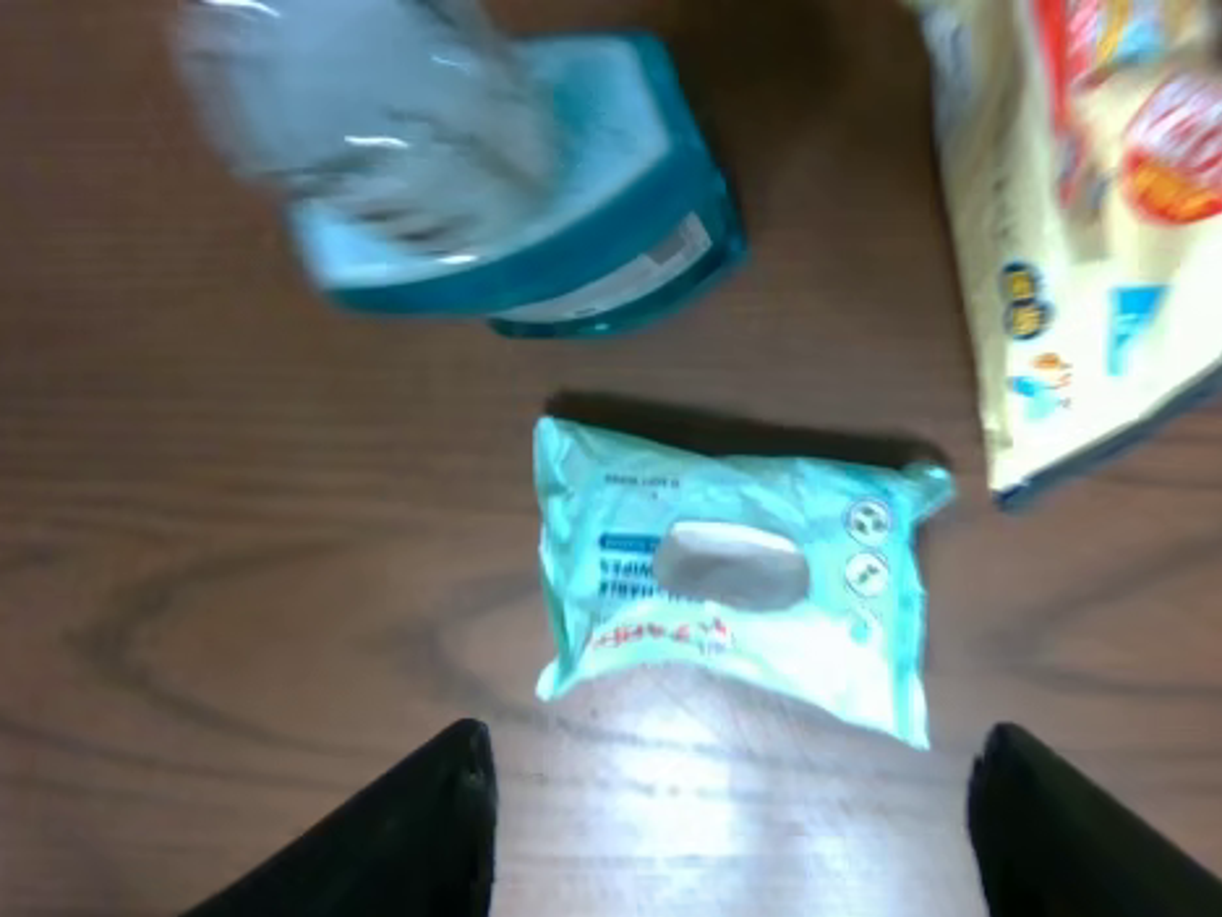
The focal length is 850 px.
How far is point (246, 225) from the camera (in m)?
0.272
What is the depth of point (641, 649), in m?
0.243
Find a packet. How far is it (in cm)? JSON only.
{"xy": [729, 565], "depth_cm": 23.9}
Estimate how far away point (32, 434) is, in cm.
28.5
